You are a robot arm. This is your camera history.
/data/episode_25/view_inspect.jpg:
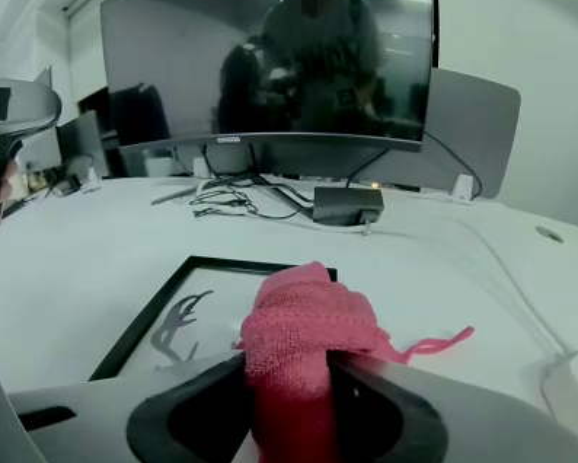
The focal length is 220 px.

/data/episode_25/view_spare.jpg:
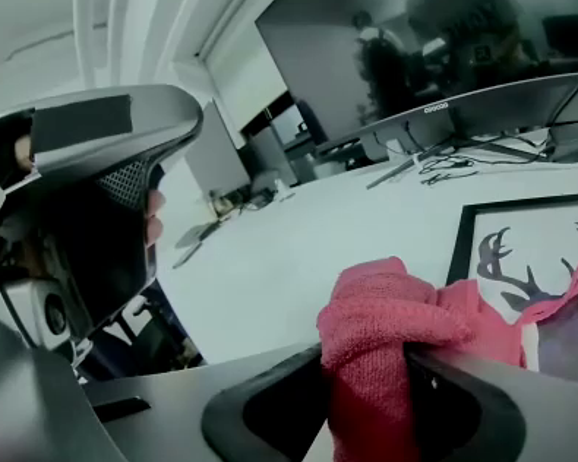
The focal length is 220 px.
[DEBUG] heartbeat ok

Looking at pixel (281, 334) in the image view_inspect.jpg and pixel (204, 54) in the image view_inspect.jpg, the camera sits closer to pixel (281, 334) in the image view_inspect.jpg.
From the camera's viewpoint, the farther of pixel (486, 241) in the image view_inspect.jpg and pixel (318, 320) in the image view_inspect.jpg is pixel (486, 241) in the image view_inspect.jpg.
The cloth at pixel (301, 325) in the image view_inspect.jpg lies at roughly 3.6 inches from the camera.
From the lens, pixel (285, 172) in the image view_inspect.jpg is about 18.8 inches away.
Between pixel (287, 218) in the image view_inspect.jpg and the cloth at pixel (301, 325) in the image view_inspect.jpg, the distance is 9.0 inches.
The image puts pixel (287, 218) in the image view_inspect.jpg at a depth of 12.4 inches.
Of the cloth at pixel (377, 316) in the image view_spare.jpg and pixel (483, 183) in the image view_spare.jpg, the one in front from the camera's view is the cloth at pixel (377, 316) in the image view_spare.jpg.
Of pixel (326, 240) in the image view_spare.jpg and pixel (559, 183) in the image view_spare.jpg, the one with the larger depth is pixel (326, 240) in the image view_spare.jpg.
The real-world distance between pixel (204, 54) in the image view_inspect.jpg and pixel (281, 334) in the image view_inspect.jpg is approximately 16.0 inches.
